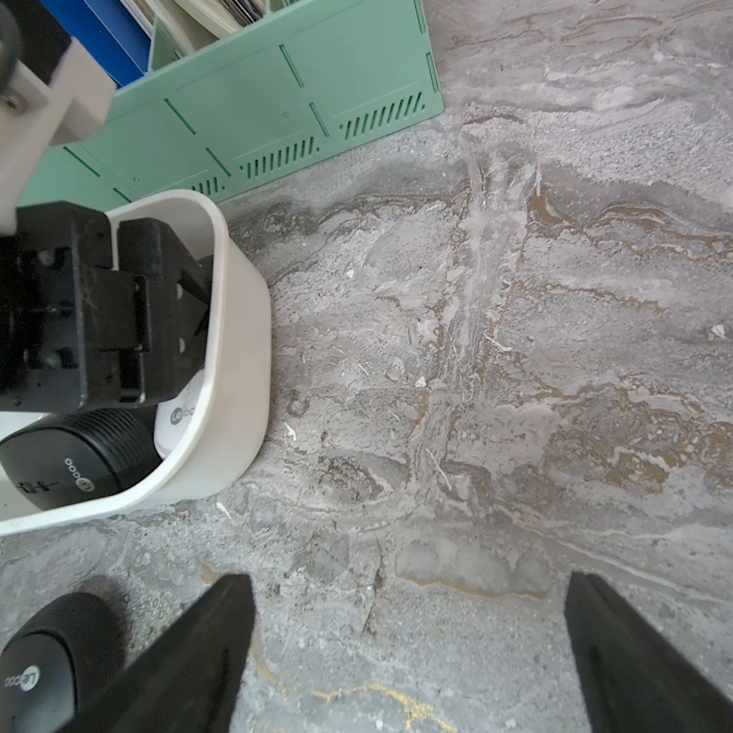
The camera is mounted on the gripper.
> What's the left-right separation from the fingertips to the black mouse at (59, 660)?
[a] 174mm left [b] 174mm right
[a] 174mm left
> If we only count the gripper's forward direction, how far is the black mouse at (59, 660) from the fingertips?
[a] 37mm [b] 54mm
[b] 54mm
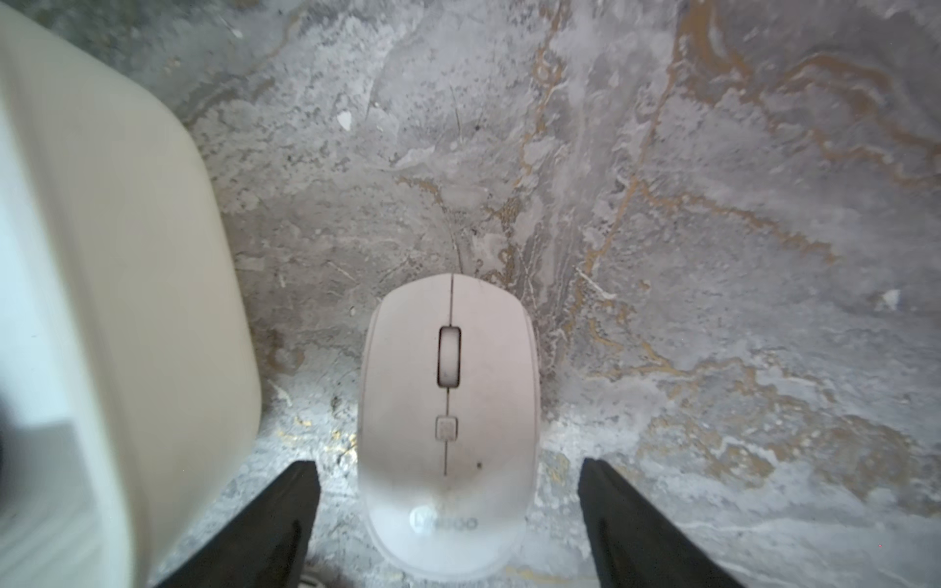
> If we only count the gripper's forward direction, how far is the white mouse at (449, 403) from the fingertips?
13mm
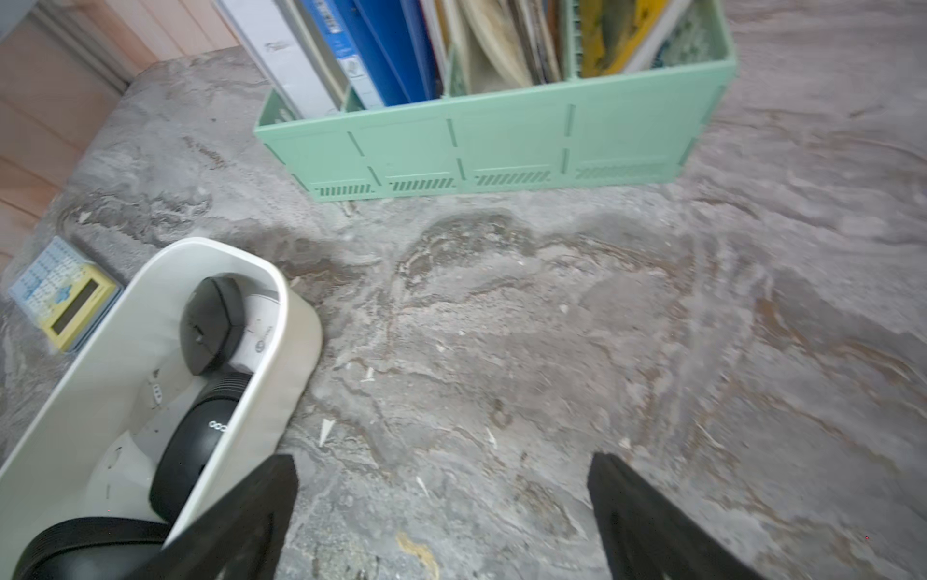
> If we only count the gripper's forward direction, how far is the white storage box at (63, 482) from the fingertips?
[a] 183mm [b] 101mm
[b] 101mm
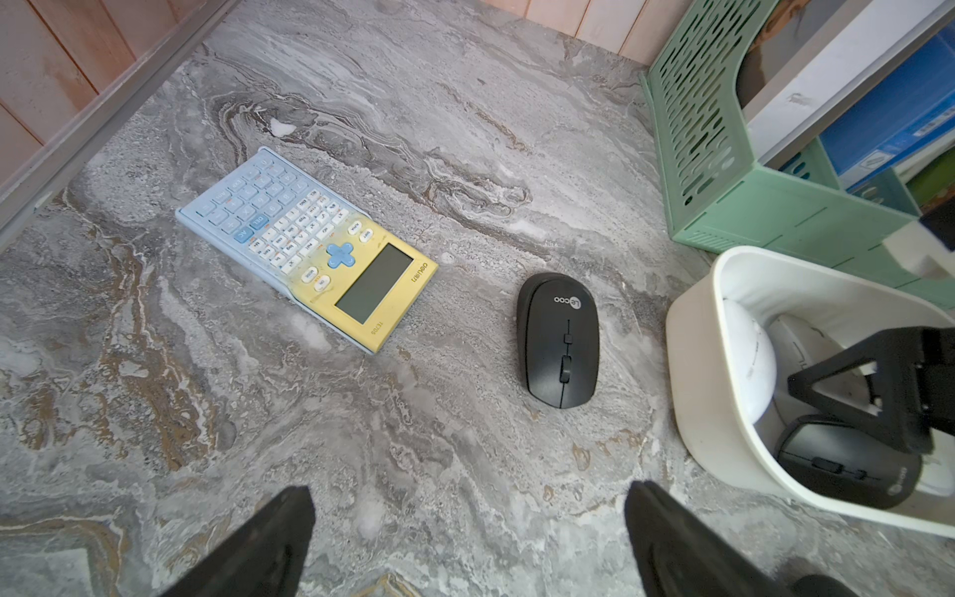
> If we only count the gripper's forward direction, how far is the black mouse at (558, 328) from the fingertips?
[a] 288mm [b] 137mm [c] 94mm [d] 199mm
[b] 137mm
